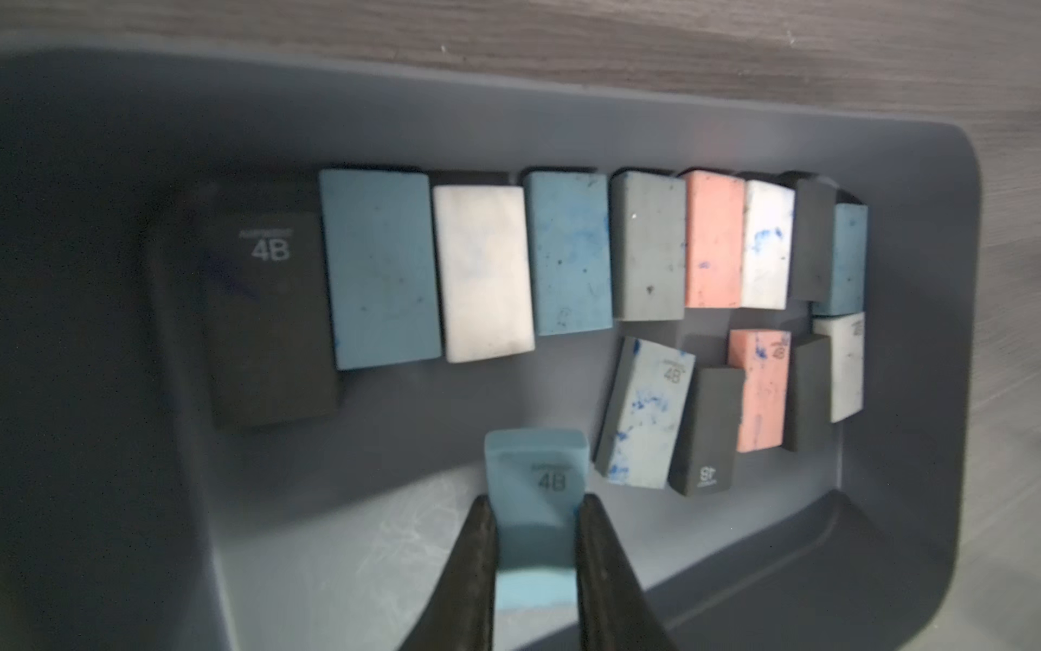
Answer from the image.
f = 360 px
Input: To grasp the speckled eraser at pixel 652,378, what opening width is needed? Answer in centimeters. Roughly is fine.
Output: About 3 centimeters.
